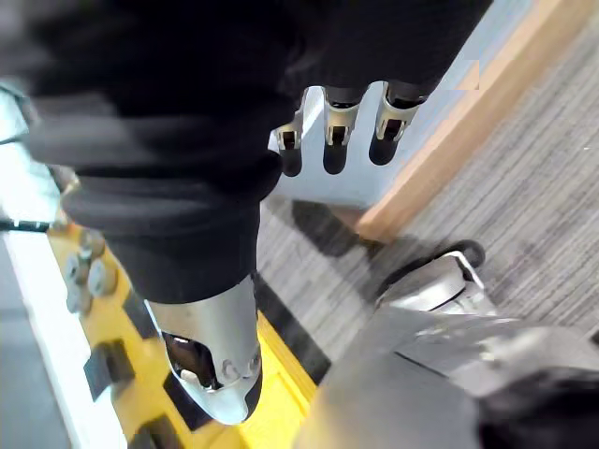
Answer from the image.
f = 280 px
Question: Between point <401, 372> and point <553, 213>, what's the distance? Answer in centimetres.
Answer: The vector from point <401, 372> to point <553, 213> has a length of 50.4cm.

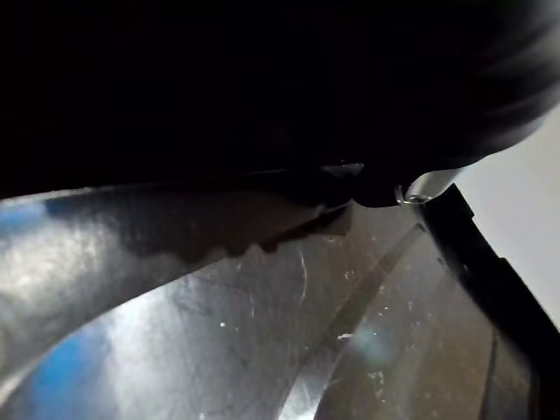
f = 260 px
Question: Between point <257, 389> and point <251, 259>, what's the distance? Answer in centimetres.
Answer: The vector from point <257, 389> to point <251, 259> has a length of 4.3cm.

